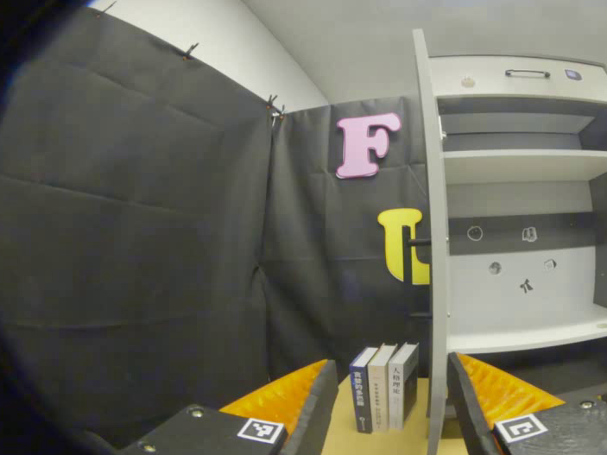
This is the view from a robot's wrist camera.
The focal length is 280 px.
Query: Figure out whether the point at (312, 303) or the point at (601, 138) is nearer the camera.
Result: Looks like the point at (601, 138).
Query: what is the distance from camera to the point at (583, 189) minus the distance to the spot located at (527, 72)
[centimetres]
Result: Roughly 9.5 centimeters farther from the camera.
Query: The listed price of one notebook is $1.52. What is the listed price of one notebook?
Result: $1.52
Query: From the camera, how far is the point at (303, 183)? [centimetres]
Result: Depth: 110.1 centimeters.
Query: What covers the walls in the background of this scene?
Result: Dark fabric or sheeting
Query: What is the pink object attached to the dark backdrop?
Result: It is a large decorative letter F.
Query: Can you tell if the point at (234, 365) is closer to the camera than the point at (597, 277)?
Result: nope
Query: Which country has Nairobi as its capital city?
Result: Nairobi is the capital city of Kenya.
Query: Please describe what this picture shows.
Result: The picture shows a robotic gripper with orange fingers in front of three upright books and a pale shelving unit, with dark sheeting and colourful letters behind them.
